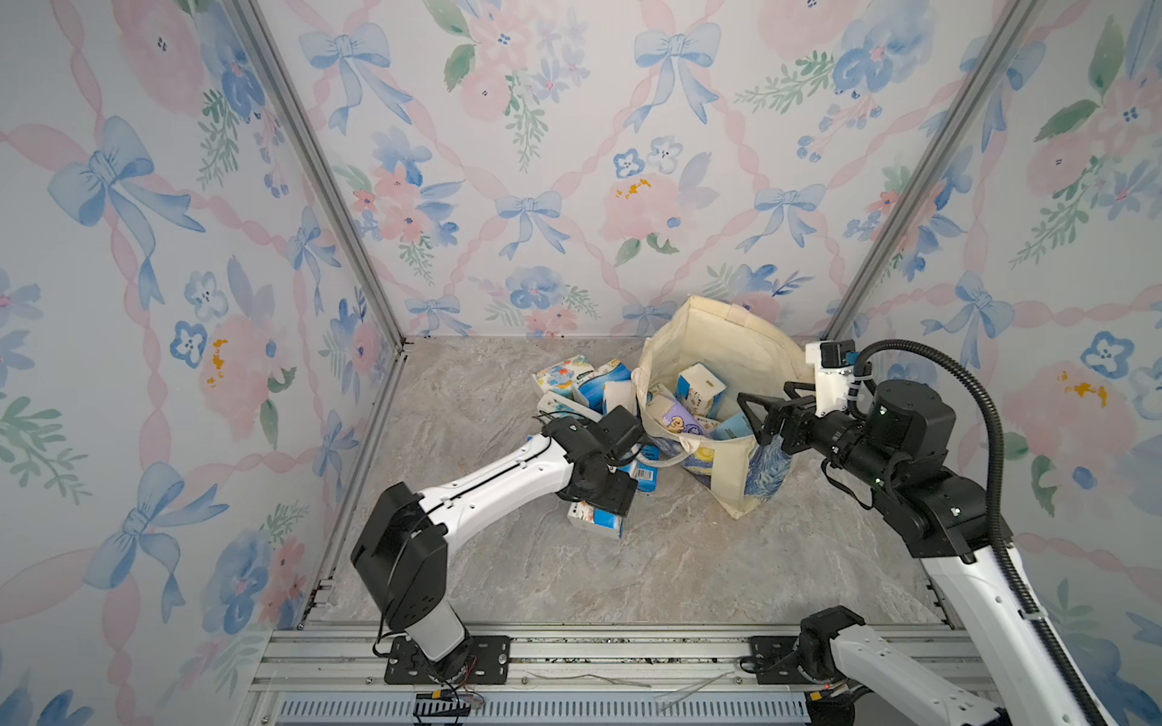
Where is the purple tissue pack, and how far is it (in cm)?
(681, 420), 82.2 cm
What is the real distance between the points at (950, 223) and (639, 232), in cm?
60.2
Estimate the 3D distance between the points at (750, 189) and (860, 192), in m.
0.23
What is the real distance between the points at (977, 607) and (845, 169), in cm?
83.7
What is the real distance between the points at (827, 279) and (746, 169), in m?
0.38
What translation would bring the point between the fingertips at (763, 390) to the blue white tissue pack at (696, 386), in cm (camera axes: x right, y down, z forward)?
-2.0, -0.5, 32.4
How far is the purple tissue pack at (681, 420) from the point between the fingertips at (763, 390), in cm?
19.6
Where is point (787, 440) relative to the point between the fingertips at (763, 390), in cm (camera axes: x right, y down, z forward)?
-0.3, 6.2, -8.5
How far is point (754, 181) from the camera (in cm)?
94.3
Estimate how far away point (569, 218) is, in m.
1.00
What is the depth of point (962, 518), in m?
0.43
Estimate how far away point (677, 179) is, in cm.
94.3
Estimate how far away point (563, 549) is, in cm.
88.3
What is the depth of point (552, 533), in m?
0.90
